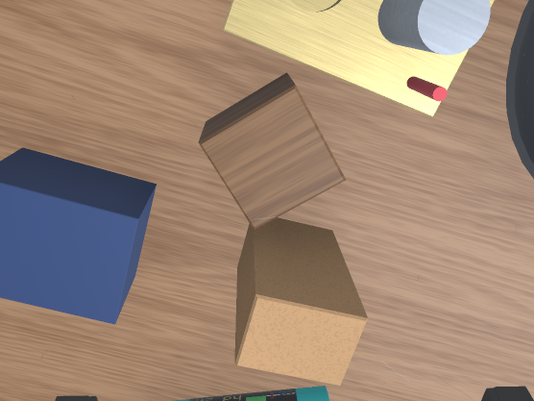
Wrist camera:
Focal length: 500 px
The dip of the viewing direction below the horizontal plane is 70°.
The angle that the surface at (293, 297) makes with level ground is 89°.
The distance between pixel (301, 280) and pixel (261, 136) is 5.2 centimeters.
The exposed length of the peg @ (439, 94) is 2.8 centimeters.
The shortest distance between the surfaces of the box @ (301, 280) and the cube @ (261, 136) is 0.7 centimeters.
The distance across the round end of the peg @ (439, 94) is 0.4 centimeters.
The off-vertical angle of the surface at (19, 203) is 90°.
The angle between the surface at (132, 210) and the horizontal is 90°.
